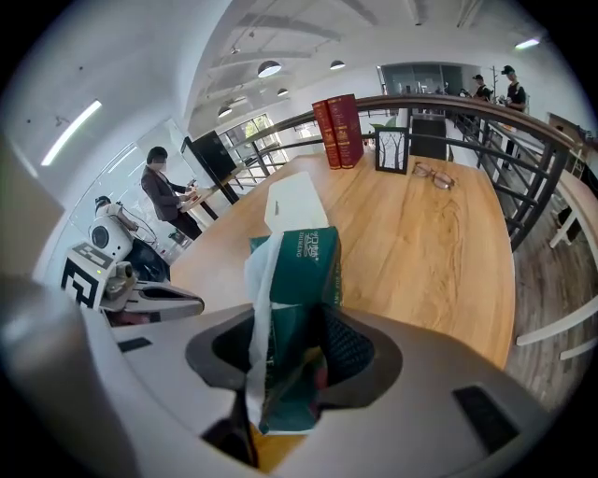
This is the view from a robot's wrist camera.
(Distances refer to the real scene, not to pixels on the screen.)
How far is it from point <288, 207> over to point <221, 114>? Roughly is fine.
235 in
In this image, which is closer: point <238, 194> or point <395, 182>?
Point <395, 182>
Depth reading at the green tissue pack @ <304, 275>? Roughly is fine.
4 in
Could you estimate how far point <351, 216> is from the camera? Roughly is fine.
14 in
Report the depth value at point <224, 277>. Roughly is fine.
15 in
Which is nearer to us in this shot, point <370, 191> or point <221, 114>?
Point <370, 191>
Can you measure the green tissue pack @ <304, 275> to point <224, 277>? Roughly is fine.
14 in
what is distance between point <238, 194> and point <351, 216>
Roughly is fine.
123 in
